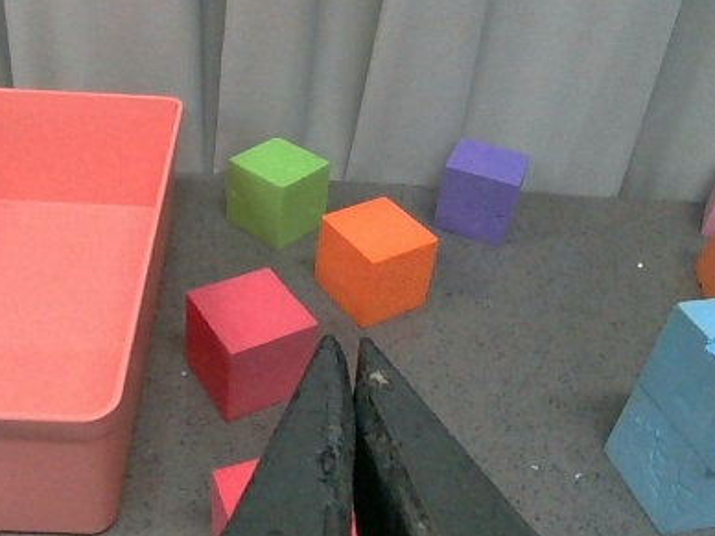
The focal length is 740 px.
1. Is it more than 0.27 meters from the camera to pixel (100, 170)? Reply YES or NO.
YES
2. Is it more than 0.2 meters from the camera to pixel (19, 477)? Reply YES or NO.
YES
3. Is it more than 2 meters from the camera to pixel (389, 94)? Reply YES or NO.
NO
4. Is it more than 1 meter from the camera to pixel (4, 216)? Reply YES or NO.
NO
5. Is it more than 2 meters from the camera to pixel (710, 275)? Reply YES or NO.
NO
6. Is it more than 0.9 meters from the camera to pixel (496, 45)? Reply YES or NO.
NO
